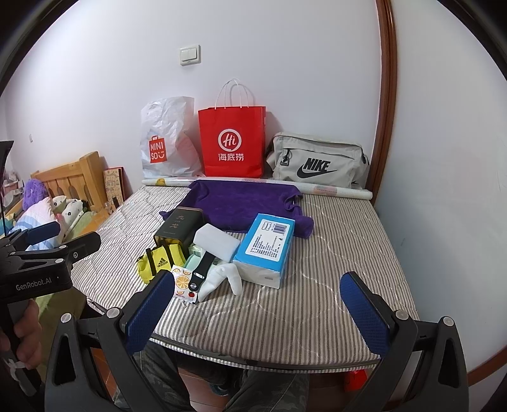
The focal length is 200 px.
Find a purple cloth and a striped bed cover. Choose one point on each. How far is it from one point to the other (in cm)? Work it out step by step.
Purple cloth: at (229, 205), depth ≈ 58.4 cm
Striped bed cover: at (300, 326), depth ≈ 29.2 cm
Gap in the image plane ≈ 27.2 cm
Depth gap = 58.4 - 29.2 = 29.2 cm
Total distance = √(gap in the image plane² + depth gap²) = √(27.2² + 29.2²) = 39.9 cm
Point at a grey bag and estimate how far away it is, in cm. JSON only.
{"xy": [300, 157], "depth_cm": 64.1}
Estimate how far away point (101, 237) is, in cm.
44.9
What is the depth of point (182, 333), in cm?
27.2
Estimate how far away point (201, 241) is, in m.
0.361
